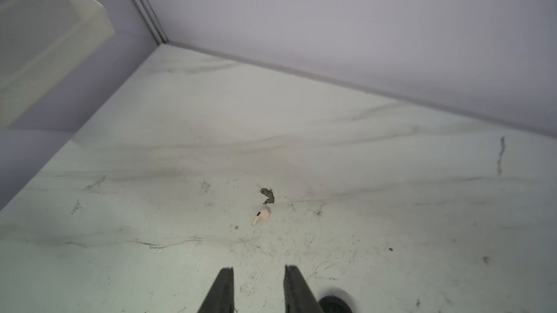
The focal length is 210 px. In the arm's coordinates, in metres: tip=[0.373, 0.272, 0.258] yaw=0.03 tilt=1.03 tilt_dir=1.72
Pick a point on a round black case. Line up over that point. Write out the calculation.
Round black case: pixel (337, 311)
Going straight down, the gripper lands at: (289, 292)
Offset right in the picture ≈ 0.058 m
Offset up in the picture ≈ -0.019 m
Picture right, in the arm's axes = (cos(yaw), sin(yaw)) = (cos(0.03), sin(0.03)) = (1.000, 0.030)
Picture up, in the arm's axes = (-sin(yaw), cos(yaw)) = (-0.030, 1.000)
Move = offset right · picture right + offset up · picture up = 0.058 · (1.000, 0.030) + (-0.019) · (-0.030, 1.000) = (0.059, -0.017) m
Target = tip + move = (0.373, 0.272) + (0.059, -0.017) = (0.432, 0.255) m
Distance to move = √(0.059² + (-0.017)²) = 0.061 m
Lined up before the move (within 0.02 m)? 0.061 ≥ 0.02, so no
